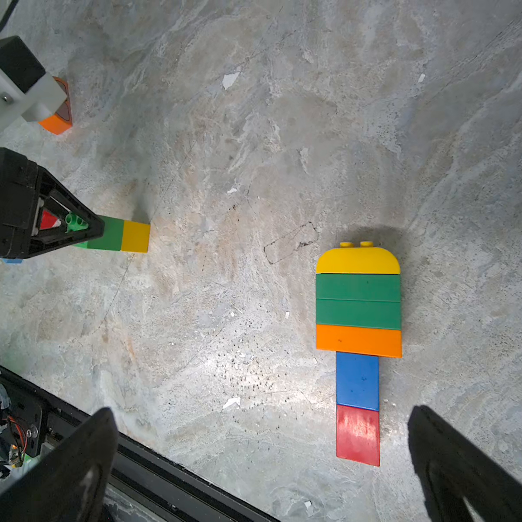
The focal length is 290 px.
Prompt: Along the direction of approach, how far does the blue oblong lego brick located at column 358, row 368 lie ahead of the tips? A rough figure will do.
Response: 11 centimeters

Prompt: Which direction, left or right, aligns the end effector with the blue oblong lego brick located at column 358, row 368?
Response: right

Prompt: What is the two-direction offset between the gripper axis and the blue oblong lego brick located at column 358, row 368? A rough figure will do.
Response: right 8 centimeters, down 9 centimeters

